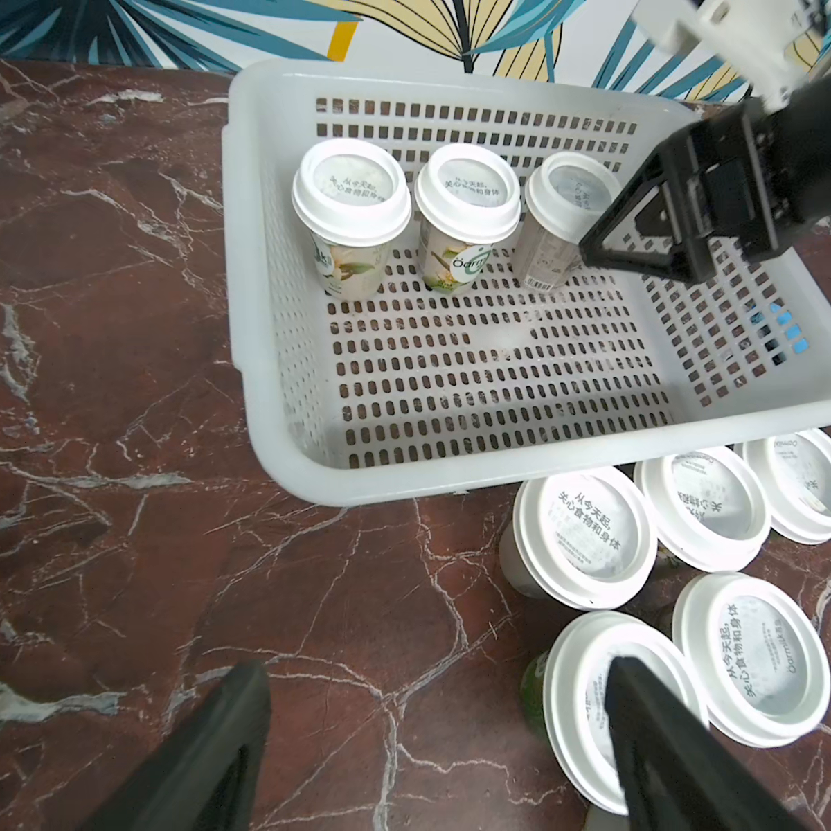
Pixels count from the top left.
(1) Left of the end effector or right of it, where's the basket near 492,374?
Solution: With respect to the fingers, the basket near 492,374 is located on the right.
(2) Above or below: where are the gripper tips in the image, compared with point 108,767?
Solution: In the image, the gripper tips are above point 108,767.
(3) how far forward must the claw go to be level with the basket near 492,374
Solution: Measured along the approach axis, the fingertips are short of the basket near 492,374 by 10.1in.
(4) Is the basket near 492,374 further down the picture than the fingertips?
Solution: No.
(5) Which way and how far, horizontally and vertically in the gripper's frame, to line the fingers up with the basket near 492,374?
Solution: The alignment correction needed for the basket near 492,374 in the tool frame is 1.6in right and 1.7in down.
